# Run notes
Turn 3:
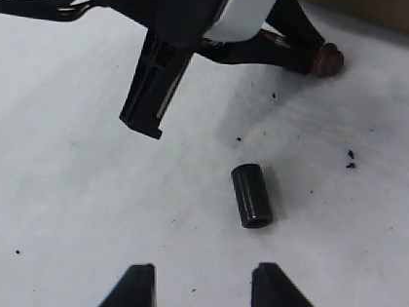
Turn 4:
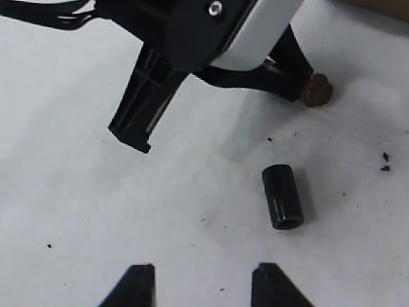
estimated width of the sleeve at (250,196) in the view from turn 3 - 1.8 cm
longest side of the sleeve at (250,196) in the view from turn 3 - 3.8 cm
